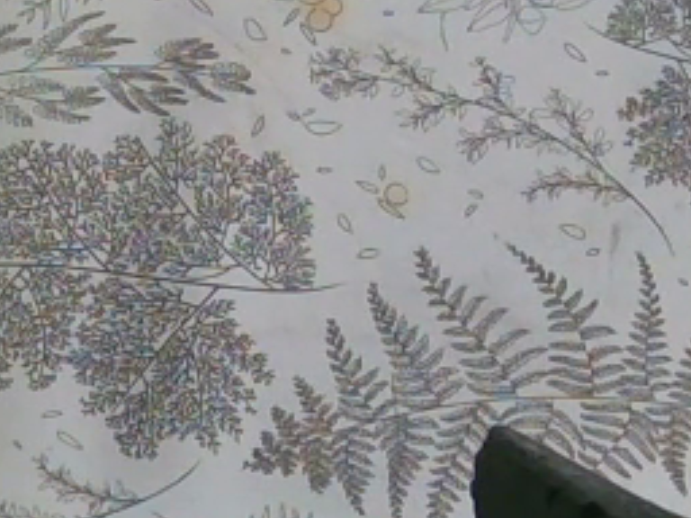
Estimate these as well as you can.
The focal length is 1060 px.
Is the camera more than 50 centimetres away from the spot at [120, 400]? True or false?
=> false
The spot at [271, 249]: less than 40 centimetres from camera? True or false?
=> true
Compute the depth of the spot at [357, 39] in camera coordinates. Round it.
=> 35 centimetres
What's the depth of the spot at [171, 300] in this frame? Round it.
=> 33 centimetres
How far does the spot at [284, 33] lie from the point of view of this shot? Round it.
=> 35 centimetres
